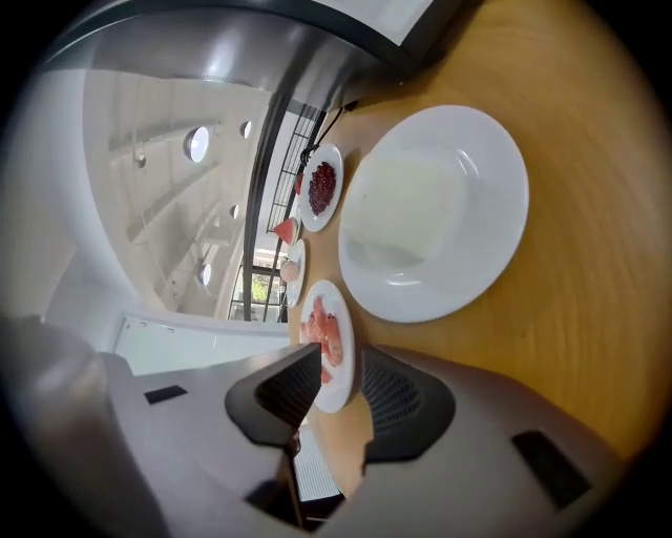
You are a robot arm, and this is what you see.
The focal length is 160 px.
### Please tell me the depth of pixel 314,262 as seen from the camera.
25.5 cm

### Give me the depth of pixel 316,173.
24.4 cm

### is the camera less than 10 cm away from pixel 416,246
yep

### Need the camera-distance difference: pixel 250,273 minus pixel 317,276.
91.2 cm

### Would pixel 246,353 be more than 200 cm from the camera in this shot?
nope

### Checking: how far is pixel 337,251 from my camera right now?
18.6 cm

### Measure pixel 316,173 to pixel 337,251, straight line.
15.6 cm

